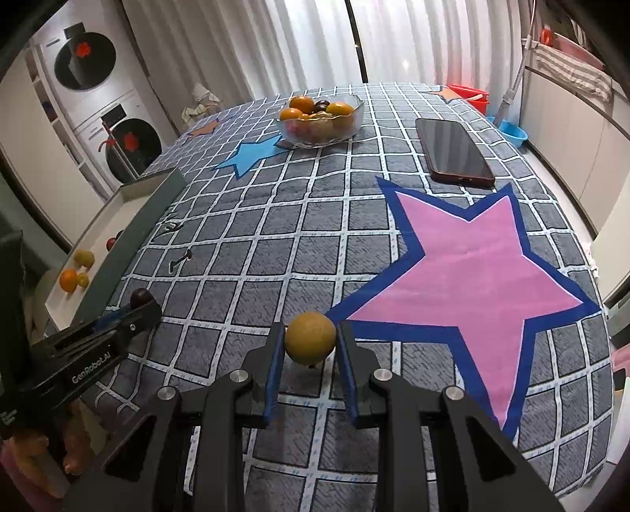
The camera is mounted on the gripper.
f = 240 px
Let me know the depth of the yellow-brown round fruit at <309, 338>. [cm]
About 10.6 centimeters
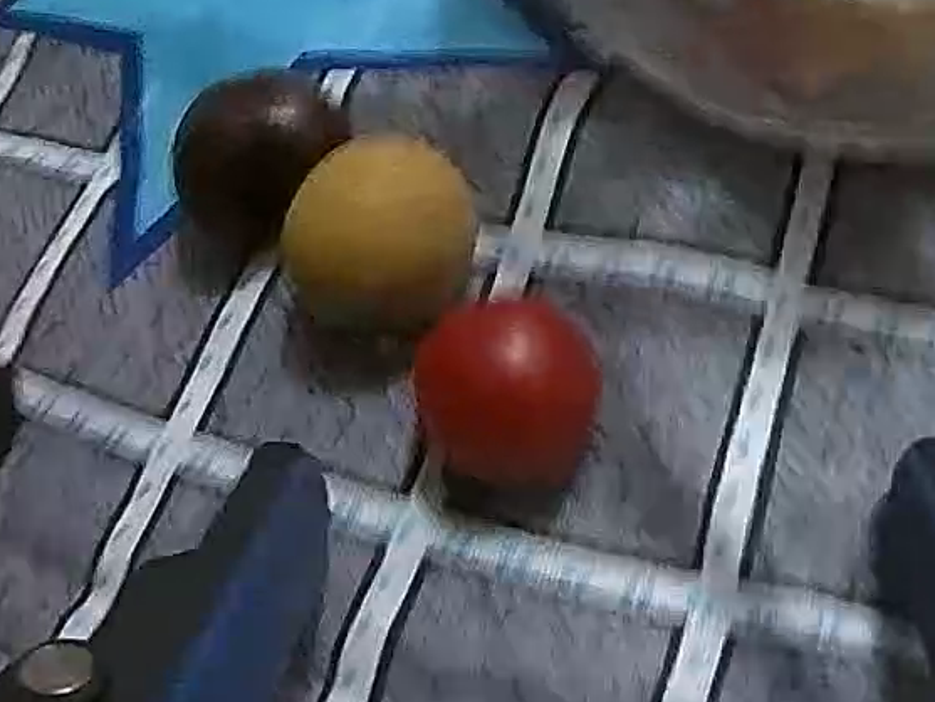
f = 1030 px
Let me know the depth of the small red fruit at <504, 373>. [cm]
About 11.9 centimeters
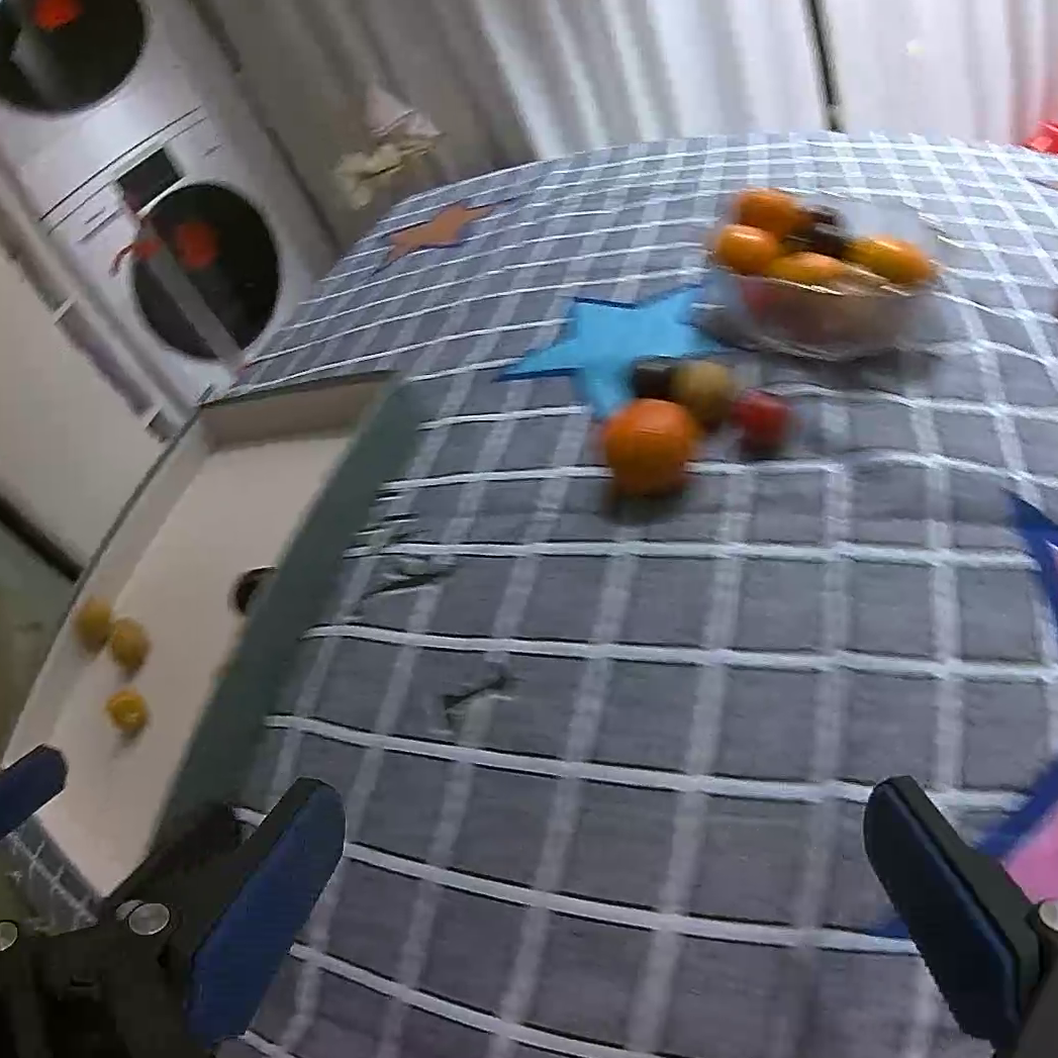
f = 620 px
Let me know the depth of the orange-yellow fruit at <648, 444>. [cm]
About 22.4 centimeters
